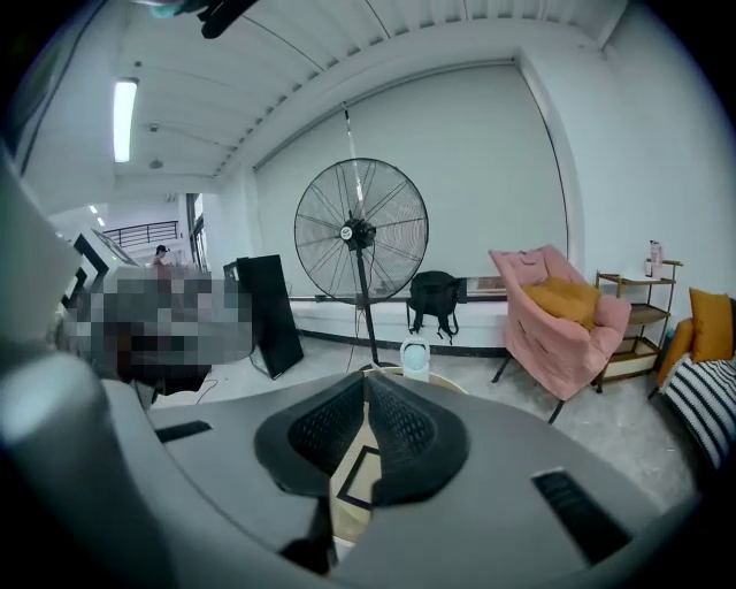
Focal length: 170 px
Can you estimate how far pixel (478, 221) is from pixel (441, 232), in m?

0.316 metres

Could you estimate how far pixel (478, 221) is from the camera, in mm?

1179 millimetres

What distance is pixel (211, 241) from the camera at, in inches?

114.1 inches

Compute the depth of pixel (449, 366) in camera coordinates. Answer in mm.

1231 millimetres

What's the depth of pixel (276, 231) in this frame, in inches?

84.7 inches

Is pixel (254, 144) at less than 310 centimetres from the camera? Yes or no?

yes

